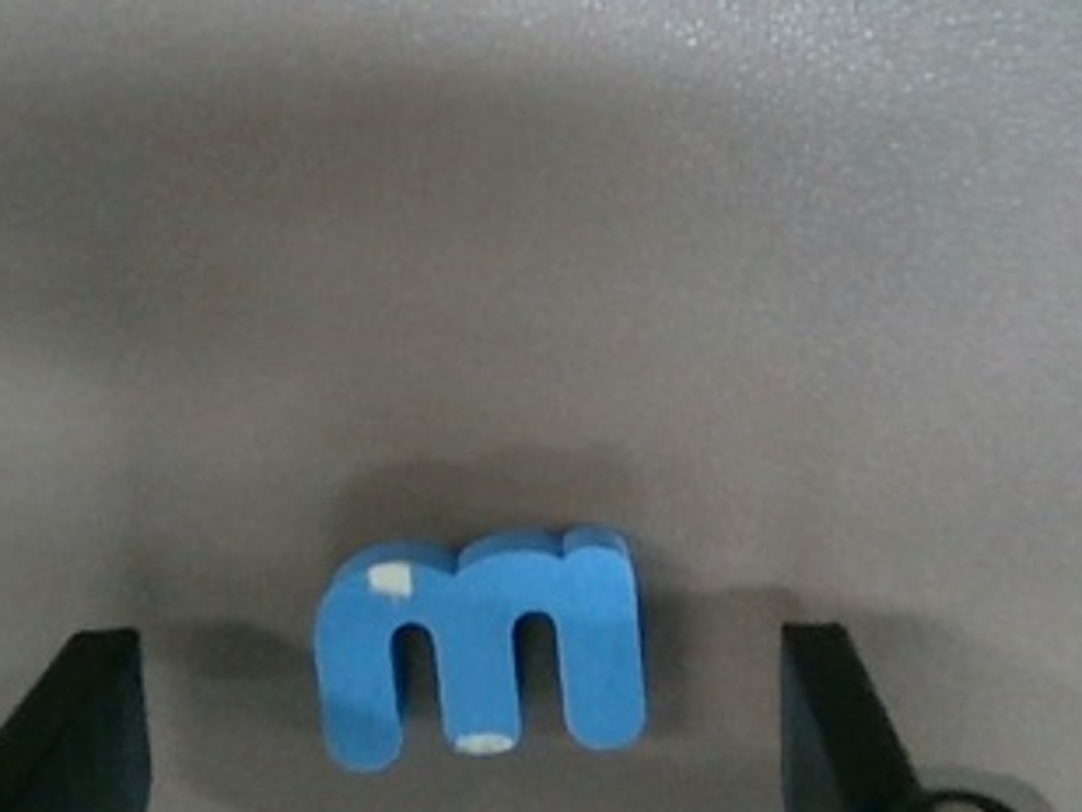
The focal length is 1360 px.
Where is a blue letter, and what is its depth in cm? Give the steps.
Location: (467, 600)
Edge pixels: (469, 547), (487, 749)
Size in pixels = √((487 - 469)² + (749 - 547)²) = 203 px
Actual size ≈ 2.3 cm
Depth = focal length · actual size / size in pixels = 1360 · 2.3 / 203 = 15.4 cm
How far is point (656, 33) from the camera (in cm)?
15.1
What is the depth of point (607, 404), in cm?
15.4
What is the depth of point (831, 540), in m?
0.156
